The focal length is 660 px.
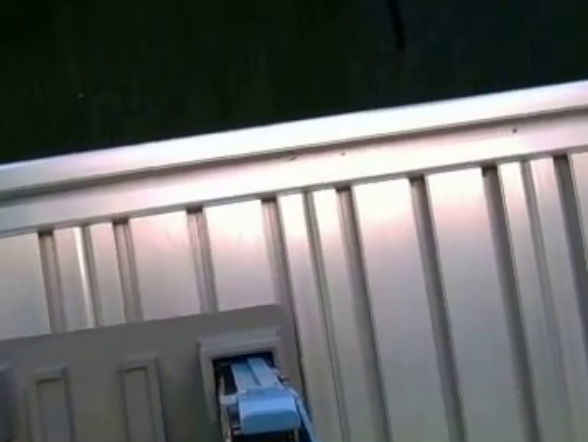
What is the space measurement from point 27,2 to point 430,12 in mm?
726

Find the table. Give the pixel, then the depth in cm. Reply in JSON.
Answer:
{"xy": [531, 286], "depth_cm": 36.0}

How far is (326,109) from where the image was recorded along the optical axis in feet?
3.888

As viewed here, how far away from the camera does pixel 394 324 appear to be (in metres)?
0.349

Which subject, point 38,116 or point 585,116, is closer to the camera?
point 585,116

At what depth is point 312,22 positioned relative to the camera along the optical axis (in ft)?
3.940

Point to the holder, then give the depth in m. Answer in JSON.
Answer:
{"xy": [86, 352], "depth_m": 0.320}

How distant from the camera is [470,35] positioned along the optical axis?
1.234 meters

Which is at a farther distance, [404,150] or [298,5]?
[298,5]

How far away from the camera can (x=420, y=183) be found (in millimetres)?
362

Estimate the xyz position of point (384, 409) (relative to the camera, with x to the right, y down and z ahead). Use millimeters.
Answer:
(47, 99, 344)

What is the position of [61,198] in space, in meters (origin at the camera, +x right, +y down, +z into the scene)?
(-0.122, -0.012, 0.335)

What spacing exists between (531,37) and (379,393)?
1069 mm

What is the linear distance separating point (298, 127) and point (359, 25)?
3.004ft

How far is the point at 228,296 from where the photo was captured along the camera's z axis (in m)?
0.339

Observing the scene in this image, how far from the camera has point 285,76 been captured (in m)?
1.183

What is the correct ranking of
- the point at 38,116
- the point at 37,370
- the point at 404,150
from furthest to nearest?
the point at 38,116 → the point at 404,150 → the point at 37,370

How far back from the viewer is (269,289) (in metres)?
0.342

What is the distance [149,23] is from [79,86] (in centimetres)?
16.7
